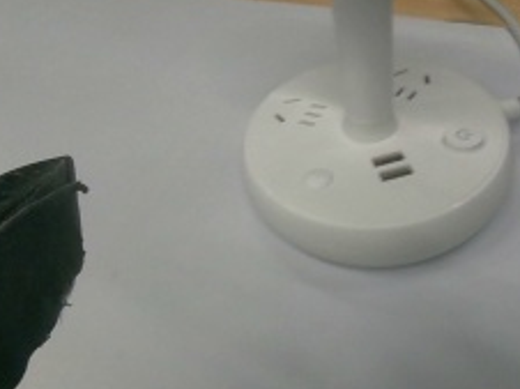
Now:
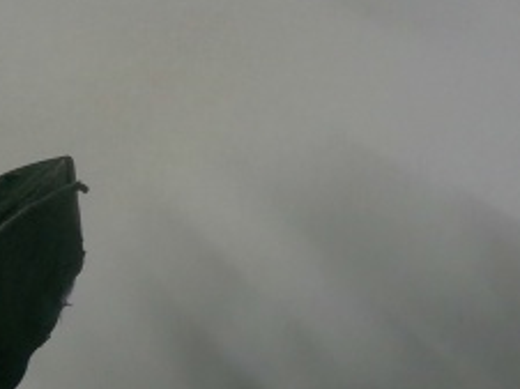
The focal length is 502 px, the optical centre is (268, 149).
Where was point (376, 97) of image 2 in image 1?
[105, 385]
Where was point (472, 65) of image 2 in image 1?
[199, 326]
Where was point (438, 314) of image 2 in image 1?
out of view
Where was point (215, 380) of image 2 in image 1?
out of view
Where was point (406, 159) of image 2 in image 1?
out of view
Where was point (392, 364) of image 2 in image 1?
out of view
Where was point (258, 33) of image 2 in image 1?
hidden
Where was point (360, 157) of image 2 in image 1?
out of view
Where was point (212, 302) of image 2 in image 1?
out of view
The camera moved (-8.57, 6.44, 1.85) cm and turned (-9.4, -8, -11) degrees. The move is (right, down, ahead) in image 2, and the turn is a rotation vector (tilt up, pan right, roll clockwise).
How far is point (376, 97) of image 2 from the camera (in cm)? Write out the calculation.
In image 1: (105, 385)
Lens distortion: small
Without the rotation = (105, 385) rotated by (9.4, 8, 11) degrees = (156, 259)
Shift in x = 156 − 376 = -220 px
Pixels from centre = 156 − 268 = -112 px
Depth = (focal length × move right − pixels from centre × move ahead) / shift = (502 × (-8.57) − (-112) × 1.85) / (-220) = (-4302.14 − (-207.2)) / (-220) = -4094.94 / (-220) = 18.6 cm
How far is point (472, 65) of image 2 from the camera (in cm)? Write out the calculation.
In image 1: (199, 326)
Lens distortion: small
Without the rotation = (199, 326) rotated by (9.4, 8, 11) degrees = (248, 228)
Shift in x = 248 − 472 = -224 px
Pixels from centre = 248 − 268 = -20 px
Depth = (focal length × move right − pixels from centre × move ahead) / shift = (502 × (-8.57) − (-20) × 1.85) / (-224) = (-4302.14 − (-37)) / (-224) = -4265.14 / (-224) = 19.0 cm
